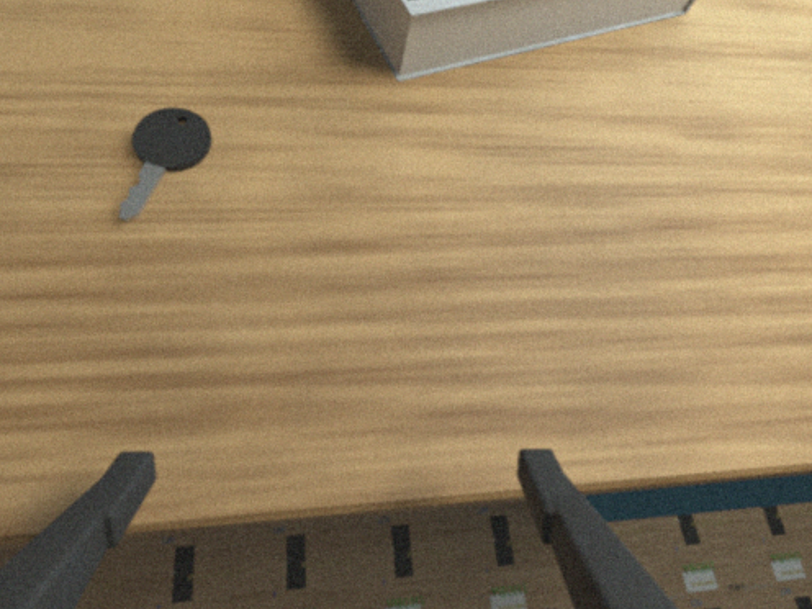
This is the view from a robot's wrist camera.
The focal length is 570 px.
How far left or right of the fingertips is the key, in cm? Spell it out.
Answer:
Seven centimetres left.
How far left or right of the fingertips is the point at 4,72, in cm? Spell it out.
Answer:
Thirteen centimetres left.
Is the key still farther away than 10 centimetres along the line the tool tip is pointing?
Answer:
No.
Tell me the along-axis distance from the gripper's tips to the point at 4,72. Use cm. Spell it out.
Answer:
Ten centimetres.
